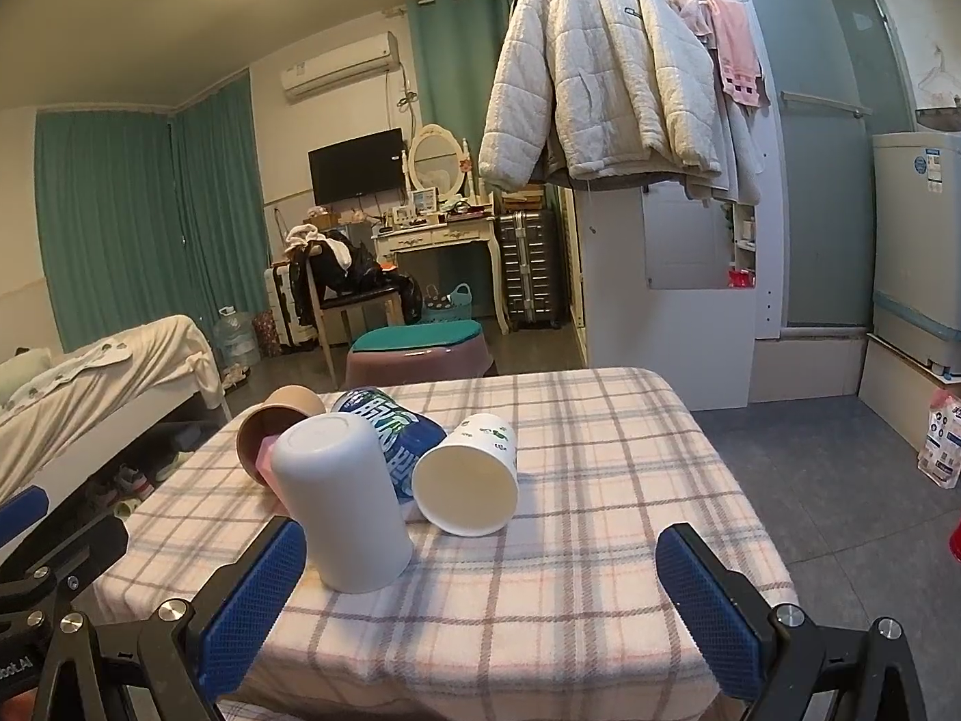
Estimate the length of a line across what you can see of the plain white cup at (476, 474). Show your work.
Real size ≈ 7.0 cm
Edge pixels: (412, 477), (516, 473)
Size in pixels = √((516 - 412)² + (477 - 473)²) = 104 px
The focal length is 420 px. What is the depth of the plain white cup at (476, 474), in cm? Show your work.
Depth = focal length · real size / size in pixels = 420 · 7.0 / 104 = 28.3 cm
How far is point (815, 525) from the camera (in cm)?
78.6
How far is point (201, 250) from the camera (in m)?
3.08
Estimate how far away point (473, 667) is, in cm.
19.0
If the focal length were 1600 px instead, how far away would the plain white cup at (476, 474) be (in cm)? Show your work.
Depth = focal length · real size / size in pixels = 1600 · 7.0 / 104 = 107.7 cm
